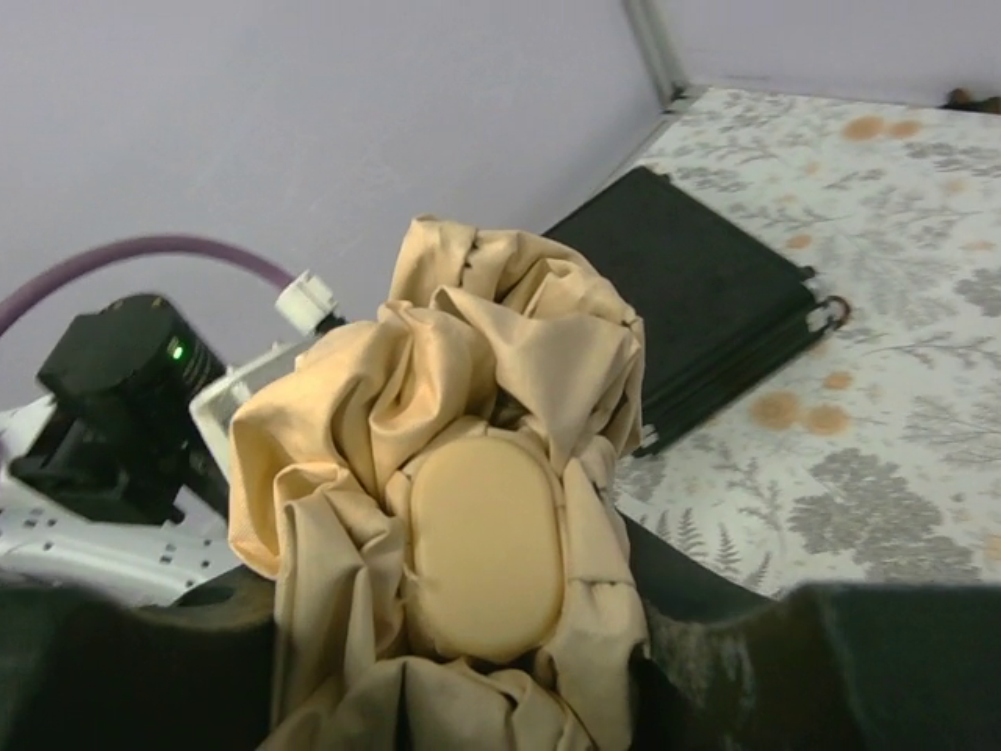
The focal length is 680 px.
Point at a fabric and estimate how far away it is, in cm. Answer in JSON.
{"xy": [496, 352], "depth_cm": 9.4}
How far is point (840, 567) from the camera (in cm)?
46.8
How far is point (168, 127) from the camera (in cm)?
65.8
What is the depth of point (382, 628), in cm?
8.3
